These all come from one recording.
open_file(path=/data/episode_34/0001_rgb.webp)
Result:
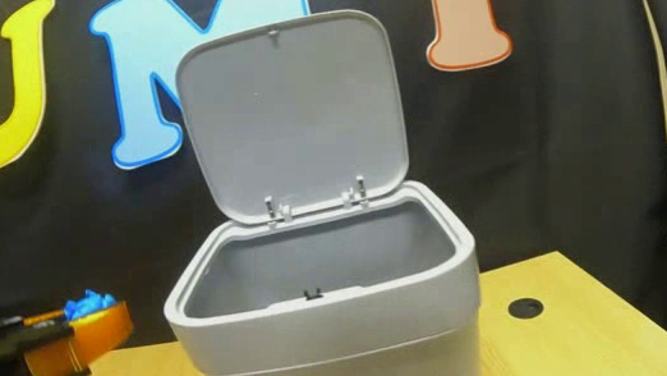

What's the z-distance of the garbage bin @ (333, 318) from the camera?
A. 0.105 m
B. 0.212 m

B

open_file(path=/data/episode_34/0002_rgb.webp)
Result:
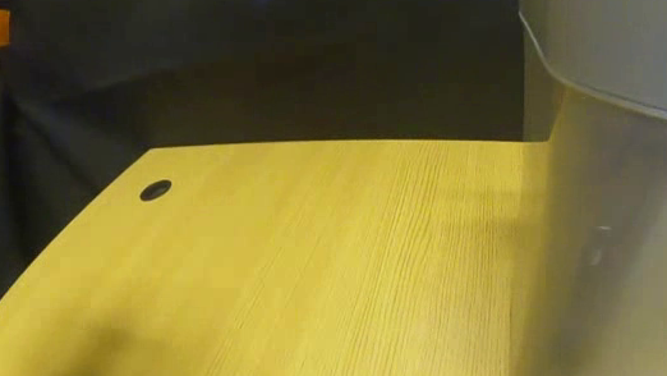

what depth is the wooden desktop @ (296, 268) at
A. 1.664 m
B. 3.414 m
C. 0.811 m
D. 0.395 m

D

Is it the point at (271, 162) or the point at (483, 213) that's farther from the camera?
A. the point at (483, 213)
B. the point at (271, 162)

B

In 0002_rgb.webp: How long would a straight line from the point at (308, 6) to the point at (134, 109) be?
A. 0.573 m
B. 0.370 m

B

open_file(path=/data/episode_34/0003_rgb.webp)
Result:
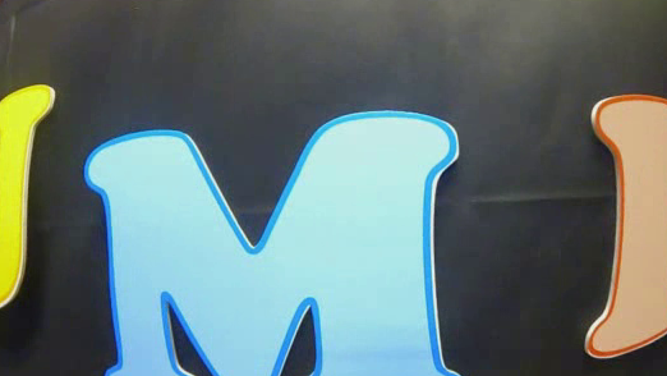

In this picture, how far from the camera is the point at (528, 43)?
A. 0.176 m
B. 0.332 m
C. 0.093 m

B

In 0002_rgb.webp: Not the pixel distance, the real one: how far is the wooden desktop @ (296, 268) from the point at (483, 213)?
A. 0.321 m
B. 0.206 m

B

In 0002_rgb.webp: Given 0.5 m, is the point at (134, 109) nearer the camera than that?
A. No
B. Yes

A

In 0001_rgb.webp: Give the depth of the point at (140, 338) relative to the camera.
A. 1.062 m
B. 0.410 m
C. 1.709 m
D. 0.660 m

D

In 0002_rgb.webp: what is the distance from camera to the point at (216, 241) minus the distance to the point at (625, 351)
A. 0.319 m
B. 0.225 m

A

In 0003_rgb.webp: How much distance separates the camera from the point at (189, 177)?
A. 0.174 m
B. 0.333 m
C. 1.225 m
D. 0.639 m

B

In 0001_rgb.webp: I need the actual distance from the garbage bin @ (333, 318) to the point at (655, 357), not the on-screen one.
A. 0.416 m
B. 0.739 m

A

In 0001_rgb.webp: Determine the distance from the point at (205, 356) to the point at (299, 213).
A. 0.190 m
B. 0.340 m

A

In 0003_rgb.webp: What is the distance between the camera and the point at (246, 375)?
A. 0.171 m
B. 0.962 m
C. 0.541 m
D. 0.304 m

D

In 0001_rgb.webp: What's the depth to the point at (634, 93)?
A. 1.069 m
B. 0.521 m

B

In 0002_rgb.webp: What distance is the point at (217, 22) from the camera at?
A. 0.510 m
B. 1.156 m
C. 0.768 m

A

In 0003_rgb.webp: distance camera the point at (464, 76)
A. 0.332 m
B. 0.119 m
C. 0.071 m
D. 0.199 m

A

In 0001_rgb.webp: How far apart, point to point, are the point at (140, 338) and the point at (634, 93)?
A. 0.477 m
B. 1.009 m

B

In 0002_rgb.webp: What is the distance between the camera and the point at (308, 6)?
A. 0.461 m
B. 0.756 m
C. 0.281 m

A

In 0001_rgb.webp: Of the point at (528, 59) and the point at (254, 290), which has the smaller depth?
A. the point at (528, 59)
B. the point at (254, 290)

B

